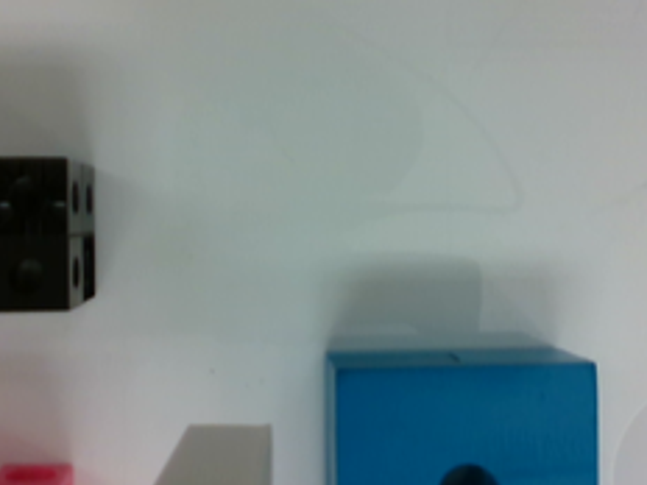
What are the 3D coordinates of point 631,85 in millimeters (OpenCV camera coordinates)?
(92, -47, 257)

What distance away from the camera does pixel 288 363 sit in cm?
25.1

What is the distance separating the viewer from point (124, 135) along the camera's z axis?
244mm

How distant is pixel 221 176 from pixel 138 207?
1.00 inches

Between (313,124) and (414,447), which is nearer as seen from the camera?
(414,447)

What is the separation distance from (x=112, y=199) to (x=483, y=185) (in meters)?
0.108

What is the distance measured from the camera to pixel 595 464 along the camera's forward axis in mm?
231

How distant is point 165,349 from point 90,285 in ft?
0.094

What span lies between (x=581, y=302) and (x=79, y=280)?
14.5cm

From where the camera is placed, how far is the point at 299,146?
0.815 ft

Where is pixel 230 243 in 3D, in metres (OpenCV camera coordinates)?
(-0.027, 0.000, 0.248)

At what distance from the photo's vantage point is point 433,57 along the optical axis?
25.1 centimetres

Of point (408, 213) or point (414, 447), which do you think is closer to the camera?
point (414, 447)

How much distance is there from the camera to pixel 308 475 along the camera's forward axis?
253mm

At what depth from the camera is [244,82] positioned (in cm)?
24.6

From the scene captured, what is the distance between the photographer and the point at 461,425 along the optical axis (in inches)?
8.95

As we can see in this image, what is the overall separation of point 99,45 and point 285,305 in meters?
0.091

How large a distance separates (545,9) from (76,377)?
17.3 centimetres

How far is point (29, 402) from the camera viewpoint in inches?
9.62

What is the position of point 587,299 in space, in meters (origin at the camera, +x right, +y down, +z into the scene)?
(0.079, 0.017, 0.259)
